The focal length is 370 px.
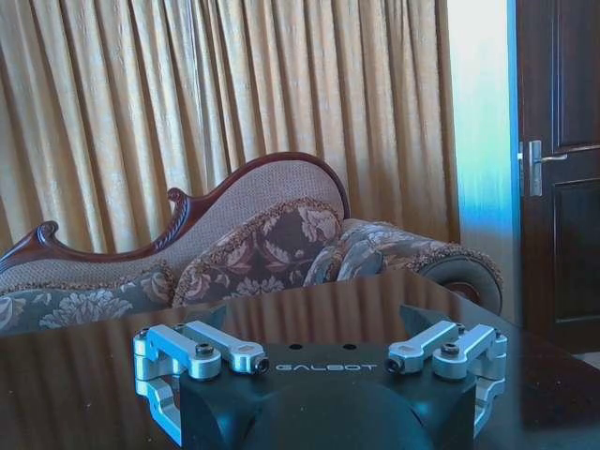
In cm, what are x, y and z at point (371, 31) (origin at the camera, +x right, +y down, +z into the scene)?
(48.5, -125.4, 233.2)

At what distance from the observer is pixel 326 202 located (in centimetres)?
173.7

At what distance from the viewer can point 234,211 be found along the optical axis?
168.3 centimetres

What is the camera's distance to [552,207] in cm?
159.0

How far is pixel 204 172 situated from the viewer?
7.230 feet

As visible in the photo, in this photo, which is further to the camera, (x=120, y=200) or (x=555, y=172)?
(x=120, y=200)

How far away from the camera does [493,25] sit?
1.654m

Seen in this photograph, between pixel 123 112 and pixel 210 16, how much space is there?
75.1cm

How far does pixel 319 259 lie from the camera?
132.0 cm

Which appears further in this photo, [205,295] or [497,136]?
[497,136]

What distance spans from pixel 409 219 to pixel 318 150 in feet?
2.606

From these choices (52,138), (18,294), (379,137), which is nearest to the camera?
(18,294)

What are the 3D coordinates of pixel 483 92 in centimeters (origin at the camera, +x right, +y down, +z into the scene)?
(91.6, -66.1, 178.1)

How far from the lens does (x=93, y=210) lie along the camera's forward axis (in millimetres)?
2107

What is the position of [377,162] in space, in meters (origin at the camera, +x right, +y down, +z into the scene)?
(0.542, -0.431, 2.445)

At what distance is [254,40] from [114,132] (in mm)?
984

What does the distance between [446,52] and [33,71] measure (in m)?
2.448

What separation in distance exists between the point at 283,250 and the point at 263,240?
90mm

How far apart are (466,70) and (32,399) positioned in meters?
2.152

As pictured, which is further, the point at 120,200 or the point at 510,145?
the point at 120,200

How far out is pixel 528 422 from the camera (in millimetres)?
265

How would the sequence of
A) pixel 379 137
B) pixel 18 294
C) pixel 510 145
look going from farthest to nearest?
pixel 379 137 → pixel 510 145 → pixel 18 294

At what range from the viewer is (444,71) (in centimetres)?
239.7
